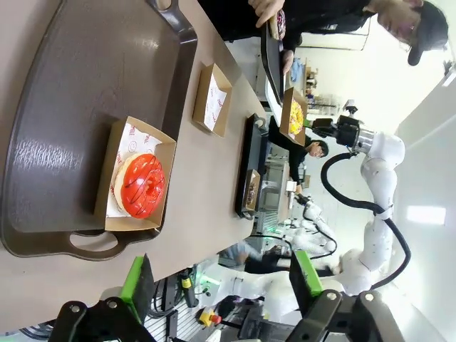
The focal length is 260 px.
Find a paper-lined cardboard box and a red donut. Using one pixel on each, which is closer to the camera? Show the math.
Paper-lined cardboard box: at (292, 94), depth ~ 65.5 cm
Red donut: at (140, 178), depth ~ 33.8 cm
Comparison: 33.8 < 65.5
Closer to the camera: red donut
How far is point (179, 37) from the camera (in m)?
0.435
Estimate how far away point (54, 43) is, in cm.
20.9
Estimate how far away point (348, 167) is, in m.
4.767
